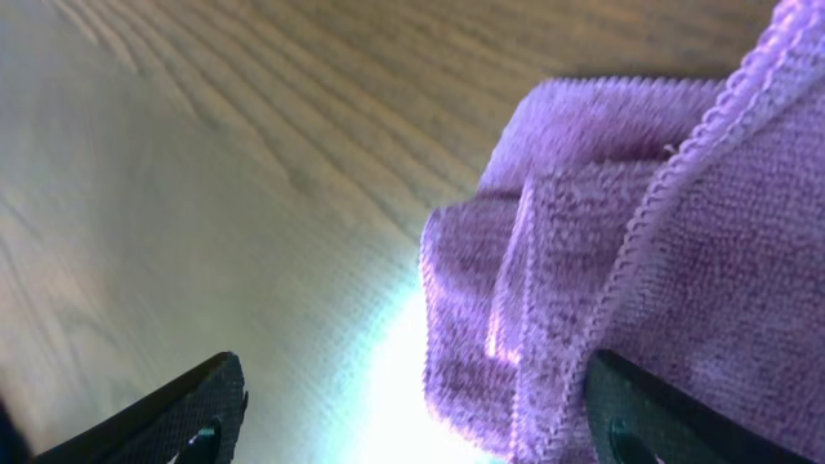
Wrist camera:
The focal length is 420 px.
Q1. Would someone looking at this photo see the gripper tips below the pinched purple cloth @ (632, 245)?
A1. Yes.

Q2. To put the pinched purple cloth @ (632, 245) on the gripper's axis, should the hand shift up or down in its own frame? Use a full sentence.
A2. In gripper coordinates, the vertical direction toward the pinched purple cloth @ (632, 245) is up.

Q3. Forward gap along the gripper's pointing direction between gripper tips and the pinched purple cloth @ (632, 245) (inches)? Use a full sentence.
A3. In the pointing direction, the distance still to close between the jaws and the pinched purple cloth @ (632, 245) is 0.7 in.

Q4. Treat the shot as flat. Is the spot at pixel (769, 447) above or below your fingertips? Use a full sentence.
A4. In the shot, the spot at pixel (769, 447) is below the fingertips.

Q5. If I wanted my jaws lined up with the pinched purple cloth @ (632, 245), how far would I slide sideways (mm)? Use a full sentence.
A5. I need to move sideways to line up with the pinched purple cloth @ (632, 245), and the move is 53 mm right.

